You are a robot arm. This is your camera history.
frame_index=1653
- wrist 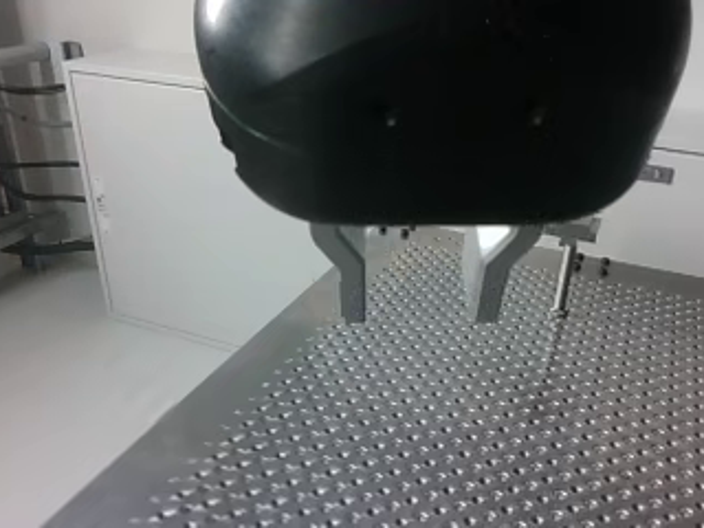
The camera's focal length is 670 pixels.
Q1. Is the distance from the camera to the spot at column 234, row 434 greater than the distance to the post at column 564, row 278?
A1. no

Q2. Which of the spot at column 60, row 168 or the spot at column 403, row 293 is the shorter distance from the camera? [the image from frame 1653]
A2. the spot at column 403, row 293

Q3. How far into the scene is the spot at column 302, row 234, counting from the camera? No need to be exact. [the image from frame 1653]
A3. ~1547 millimetres

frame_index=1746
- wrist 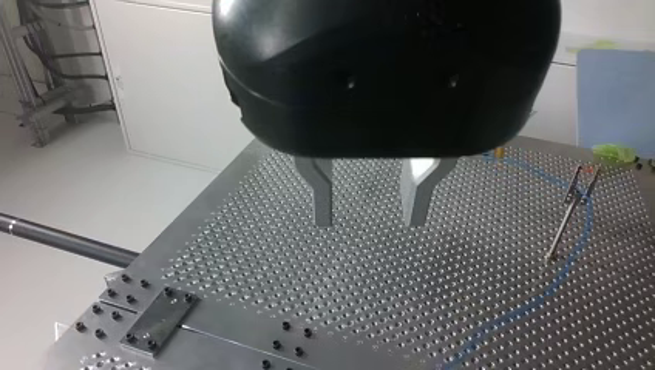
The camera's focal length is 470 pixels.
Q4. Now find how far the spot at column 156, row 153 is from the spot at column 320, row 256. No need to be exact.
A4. ~1640 millimetres

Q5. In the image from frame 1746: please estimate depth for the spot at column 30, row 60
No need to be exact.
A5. ~2151 millimetres

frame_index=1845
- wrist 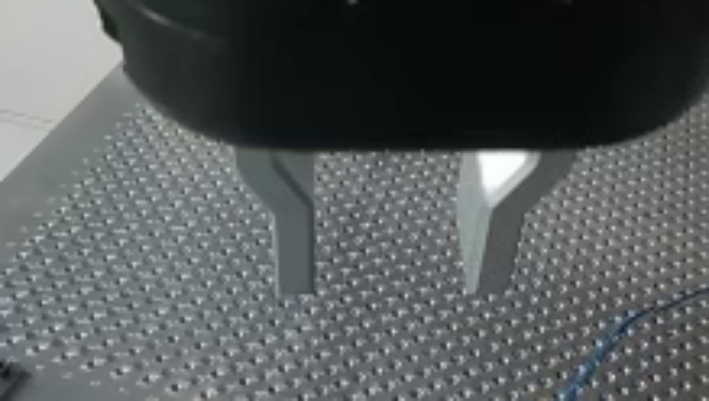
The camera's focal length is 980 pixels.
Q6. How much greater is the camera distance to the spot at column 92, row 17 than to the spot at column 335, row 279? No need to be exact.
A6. ~1131 millimetres

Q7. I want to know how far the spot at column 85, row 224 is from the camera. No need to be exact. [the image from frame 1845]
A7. ~758 millimetres

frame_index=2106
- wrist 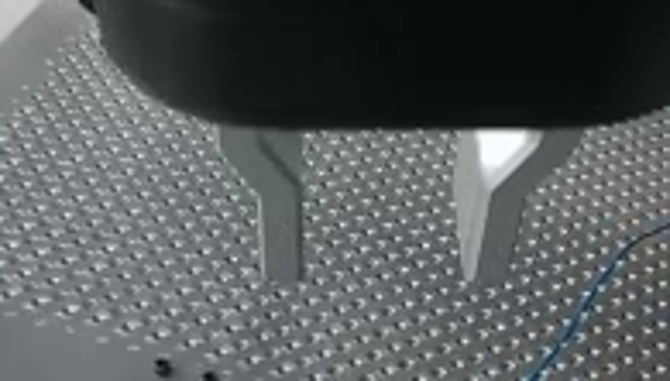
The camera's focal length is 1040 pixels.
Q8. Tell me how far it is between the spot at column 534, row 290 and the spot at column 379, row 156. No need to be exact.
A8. ~167 millimetres

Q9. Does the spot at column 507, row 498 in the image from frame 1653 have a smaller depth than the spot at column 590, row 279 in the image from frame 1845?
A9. yes

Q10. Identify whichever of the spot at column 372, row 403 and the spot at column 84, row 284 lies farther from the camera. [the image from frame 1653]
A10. the spot at column 84, row 284

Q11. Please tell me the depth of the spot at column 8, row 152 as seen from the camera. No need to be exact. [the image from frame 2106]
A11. ~755 millimetres

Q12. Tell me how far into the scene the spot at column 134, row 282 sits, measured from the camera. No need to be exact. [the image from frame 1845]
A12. ~708 millimetres

